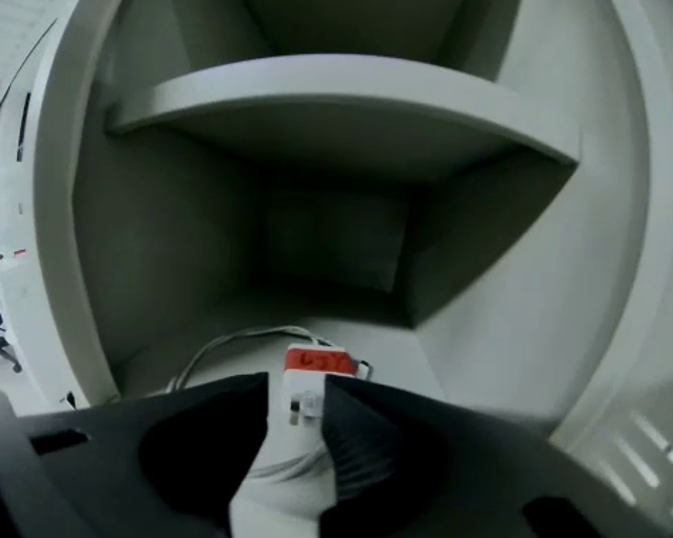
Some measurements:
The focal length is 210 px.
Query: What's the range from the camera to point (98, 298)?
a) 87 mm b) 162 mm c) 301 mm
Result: a
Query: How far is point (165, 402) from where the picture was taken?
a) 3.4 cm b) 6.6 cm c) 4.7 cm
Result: c
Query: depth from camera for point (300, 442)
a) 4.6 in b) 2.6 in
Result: a
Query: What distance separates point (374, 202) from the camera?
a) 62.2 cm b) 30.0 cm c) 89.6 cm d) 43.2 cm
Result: d
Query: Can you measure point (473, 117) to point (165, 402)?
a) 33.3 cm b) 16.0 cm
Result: b
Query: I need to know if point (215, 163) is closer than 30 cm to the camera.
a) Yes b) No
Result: a
